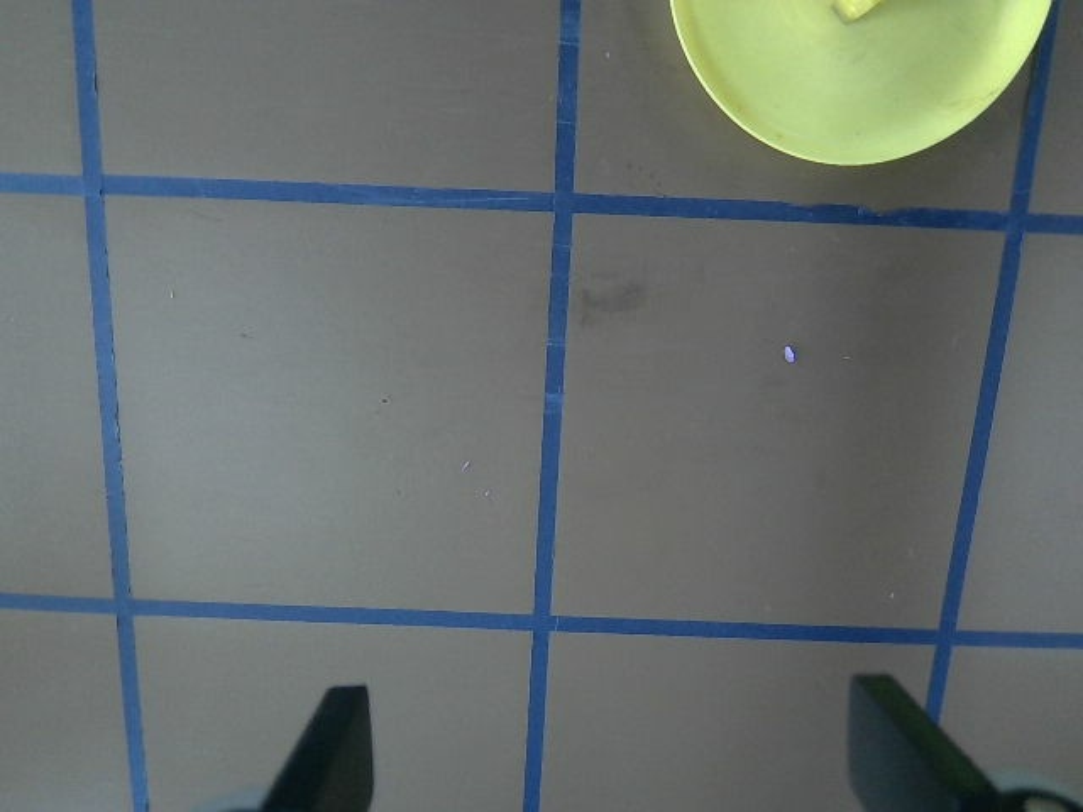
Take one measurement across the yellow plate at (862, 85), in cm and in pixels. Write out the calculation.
Real size: about 14.8 cm
Edge pixels: (701, 83), (1009, 83)
Size in the image = 1009 - 701 = 308 px
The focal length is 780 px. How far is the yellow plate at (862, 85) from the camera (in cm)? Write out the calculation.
Distance from the camera = focal length * real size / size in the image = 780 * 14.8 / 308 = 37.5 cm
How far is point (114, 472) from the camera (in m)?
0.440
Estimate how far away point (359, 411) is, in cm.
43.2
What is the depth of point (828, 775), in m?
0.484
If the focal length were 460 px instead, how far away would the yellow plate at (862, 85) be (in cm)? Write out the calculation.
Distance from the camera = focal length * real size / size in the image = 460 * 14.8 / 308 = 22.1 cm
